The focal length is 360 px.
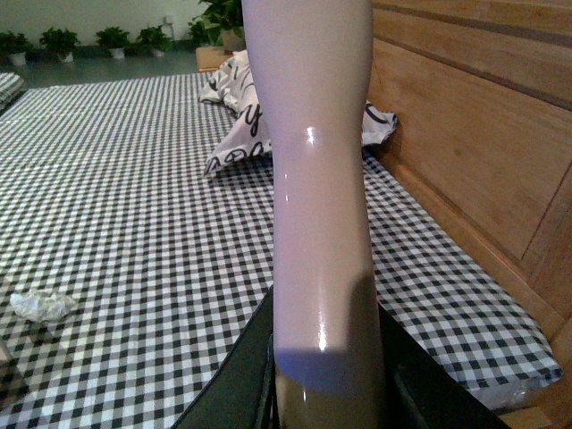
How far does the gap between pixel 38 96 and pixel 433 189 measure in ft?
4.528

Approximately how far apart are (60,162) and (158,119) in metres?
0.316

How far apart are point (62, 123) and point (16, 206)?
46.1 cm

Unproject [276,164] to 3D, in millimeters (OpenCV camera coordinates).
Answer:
(-2, -14, 93)

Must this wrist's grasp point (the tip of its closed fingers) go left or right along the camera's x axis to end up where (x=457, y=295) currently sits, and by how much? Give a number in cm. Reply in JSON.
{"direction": "right", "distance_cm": 22.9}

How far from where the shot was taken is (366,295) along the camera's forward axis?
77 millimetres

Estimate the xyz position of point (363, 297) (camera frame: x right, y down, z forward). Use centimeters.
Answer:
(1.7, 1.7, 7.6)

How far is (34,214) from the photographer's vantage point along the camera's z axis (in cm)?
66.7

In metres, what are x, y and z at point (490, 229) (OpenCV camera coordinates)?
(0.299, 0.016, 0.515)

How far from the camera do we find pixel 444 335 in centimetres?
43.5

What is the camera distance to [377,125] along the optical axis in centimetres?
75.5

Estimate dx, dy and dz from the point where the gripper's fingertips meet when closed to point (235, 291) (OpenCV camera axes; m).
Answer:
(-0.078, 0.081, 0.404)

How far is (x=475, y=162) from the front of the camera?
0.528 m

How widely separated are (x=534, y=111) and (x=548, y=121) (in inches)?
0.88

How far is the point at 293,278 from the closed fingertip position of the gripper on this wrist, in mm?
25

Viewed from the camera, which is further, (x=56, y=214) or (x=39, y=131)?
(x=39, y=131)

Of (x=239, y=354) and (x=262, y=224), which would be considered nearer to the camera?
(x=239, y=354)

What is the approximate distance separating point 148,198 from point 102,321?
0.301 meters

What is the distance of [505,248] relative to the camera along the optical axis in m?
0.492

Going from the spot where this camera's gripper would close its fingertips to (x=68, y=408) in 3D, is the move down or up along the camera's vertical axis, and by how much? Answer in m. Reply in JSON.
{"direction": "down", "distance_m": 0.180}

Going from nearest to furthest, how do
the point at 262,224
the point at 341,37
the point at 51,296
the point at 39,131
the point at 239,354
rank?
the point at 239,354, the point at 341,37, the point at 51,296, the point at 262,224, the point at 39,131

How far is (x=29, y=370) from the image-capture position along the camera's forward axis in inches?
16.16

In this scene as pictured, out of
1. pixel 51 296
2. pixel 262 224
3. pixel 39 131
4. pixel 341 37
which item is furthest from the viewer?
pixel 39 131

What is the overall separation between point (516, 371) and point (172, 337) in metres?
0.410

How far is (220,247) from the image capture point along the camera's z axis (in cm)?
58.4

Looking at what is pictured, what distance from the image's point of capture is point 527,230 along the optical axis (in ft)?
1.488
